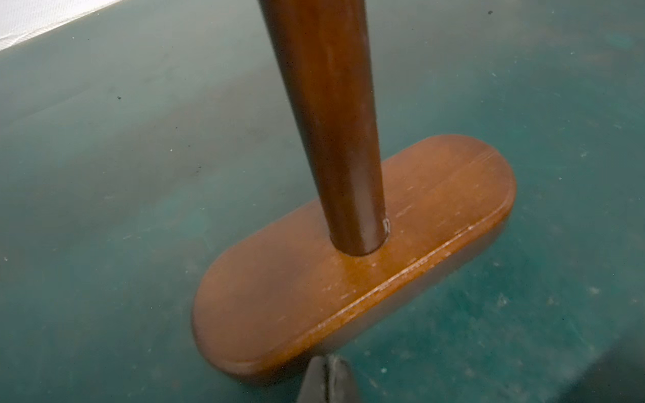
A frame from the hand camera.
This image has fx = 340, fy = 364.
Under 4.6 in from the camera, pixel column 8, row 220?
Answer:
no
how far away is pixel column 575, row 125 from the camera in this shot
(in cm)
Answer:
The depth of pixel column 575, row 125 is 14.5 cm.
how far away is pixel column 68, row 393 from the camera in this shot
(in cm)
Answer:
The distance from the camera to pixel column 68, row 393 is 12.3 cm.
